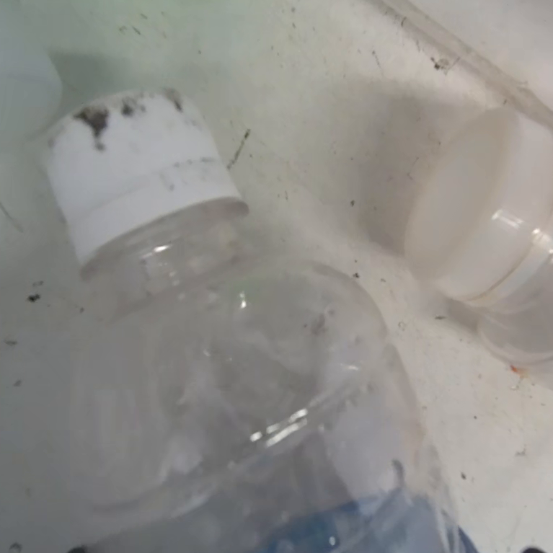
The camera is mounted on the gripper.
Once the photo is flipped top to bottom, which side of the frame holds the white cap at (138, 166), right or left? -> Left
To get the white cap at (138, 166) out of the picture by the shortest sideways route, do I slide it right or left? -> Left
